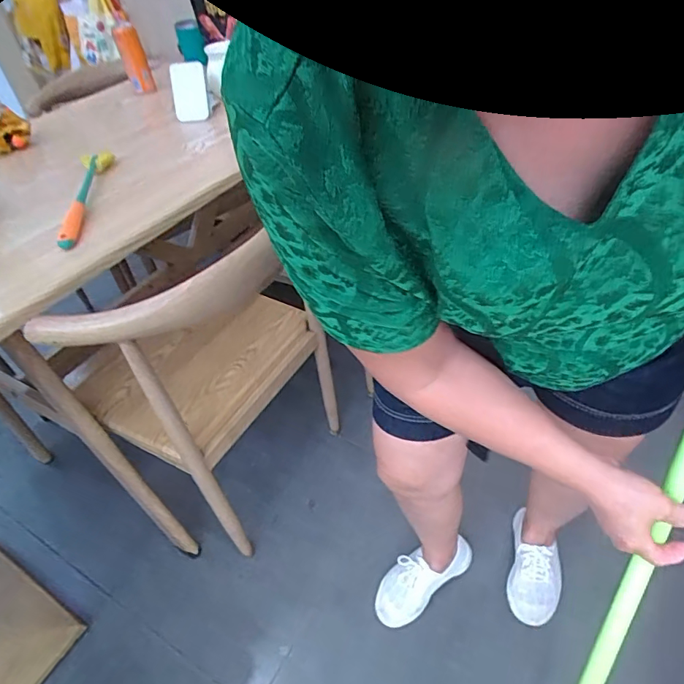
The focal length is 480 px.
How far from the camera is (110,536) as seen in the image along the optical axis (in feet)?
3.81

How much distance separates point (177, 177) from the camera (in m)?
0.85

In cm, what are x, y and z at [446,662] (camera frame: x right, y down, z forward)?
(20.3, 62.0, 91.5)

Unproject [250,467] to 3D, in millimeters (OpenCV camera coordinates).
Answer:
(-231, 316, 1201)

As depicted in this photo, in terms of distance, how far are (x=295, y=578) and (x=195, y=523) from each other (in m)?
0.26

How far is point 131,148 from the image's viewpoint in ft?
3.10

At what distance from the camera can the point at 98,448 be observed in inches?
33.85

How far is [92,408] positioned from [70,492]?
1.836 feet

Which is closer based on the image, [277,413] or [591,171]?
[591,171]

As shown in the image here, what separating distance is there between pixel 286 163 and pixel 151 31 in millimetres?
1569

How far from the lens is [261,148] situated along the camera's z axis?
23.3 cm

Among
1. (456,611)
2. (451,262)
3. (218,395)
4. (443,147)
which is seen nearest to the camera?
(443,147)

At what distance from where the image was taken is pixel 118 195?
771mm

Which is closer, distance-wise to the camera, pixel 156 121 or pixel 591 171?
pixel 591 171

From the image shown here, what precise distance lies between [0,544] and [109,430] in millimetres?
593

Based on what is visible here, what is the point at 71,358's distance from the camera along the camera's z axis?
0.93 meters

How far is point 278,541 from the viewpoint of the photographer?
1.11 metres

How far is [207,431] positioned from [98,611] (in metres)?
0.55

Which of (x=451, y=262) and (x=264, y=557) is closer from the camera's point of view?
(x=451, y=262)

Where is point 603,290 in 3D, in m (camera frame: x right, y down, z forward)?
(0.149, -0.029, 0.270)

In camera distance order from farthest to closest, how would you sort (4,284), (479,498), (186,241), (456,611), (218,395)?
(186,241), (479,498), (456,611), (218,395), (4,284)

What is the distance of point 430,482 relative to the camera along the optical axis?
2.294 ft

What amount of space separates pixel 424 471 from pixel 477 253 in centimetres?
48.8
